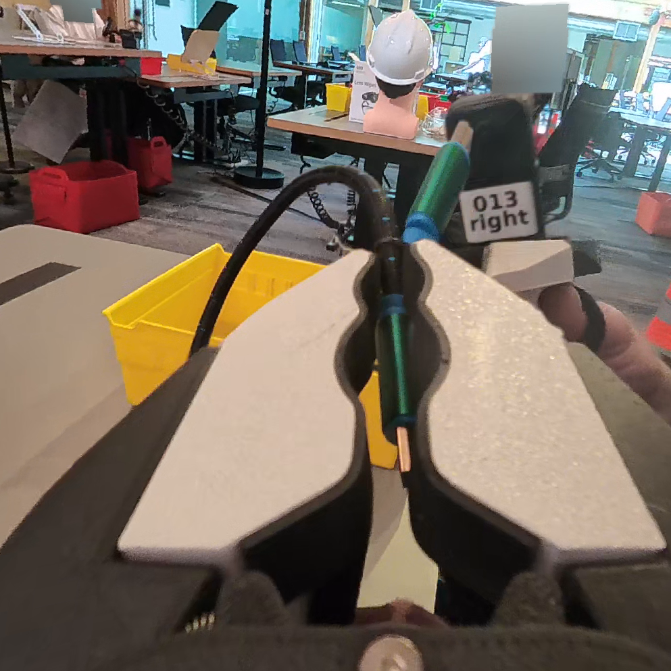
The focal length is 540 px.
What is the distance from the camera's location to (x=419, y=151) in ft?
5.813

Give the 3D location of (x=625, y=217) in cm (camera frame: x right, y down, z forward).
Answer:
(257.6, -105.6, 446.4)

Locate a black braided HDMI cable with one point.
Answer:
(236, 258)

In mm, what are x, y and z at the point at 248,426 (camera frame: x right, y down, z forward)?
(-12, 13, 82)

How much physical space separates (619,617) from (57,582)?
61 mm

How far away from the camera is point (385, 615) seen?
0.367 m

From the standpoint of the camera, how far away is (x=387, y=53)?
1613mm

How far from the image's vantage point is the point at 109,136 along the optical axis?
3442 mm

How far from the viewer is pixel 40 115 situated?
345.1cm

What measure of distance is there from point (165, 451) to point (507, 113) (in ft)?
0.823

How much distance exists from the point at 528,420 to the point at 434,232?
77 millimetres

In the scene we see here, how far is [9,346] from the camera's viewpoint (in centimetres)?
63.5

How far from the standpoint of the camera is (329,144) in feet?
6.202

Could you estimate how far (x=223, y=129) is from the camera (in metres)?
4.656
